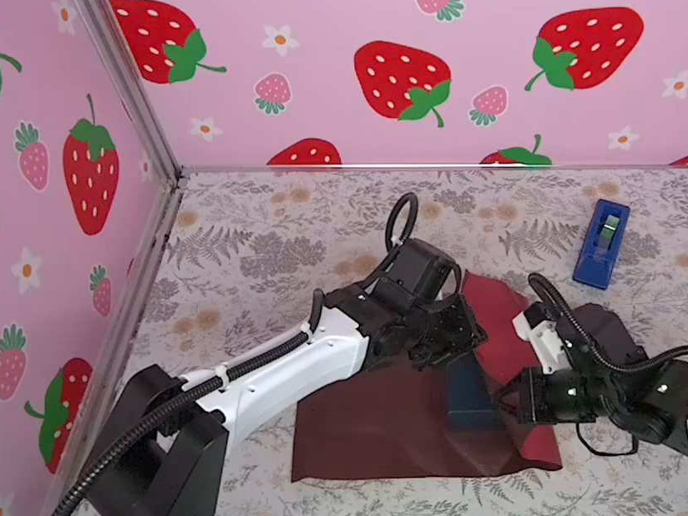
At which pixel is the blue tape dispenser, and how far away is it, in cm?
(597, 257), 102.0 cm
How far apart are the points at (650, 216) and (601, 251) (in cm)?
20.2
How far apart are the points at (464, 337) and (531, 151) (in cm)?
60.7
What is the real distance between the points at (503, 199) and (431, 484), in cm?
55.7
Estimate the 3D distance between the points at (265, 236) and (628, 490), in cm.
74.0
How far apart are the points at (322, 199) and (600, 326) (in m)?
0.699
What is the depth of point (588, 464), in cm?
87.3
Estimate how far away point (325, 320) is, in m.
0.603
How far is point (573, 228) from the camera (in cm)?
114.9
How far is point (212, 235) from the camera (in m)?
1.135
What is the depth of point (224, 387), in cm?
48.5
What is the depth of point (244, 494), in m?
0.846
